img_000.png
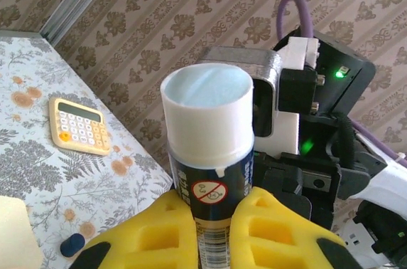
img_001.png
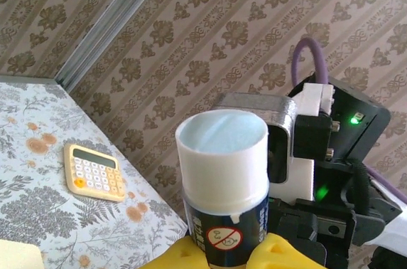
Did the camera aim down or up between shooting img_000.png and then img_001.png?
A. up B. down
A.
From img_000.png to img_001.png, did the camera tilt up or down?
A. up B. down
A.
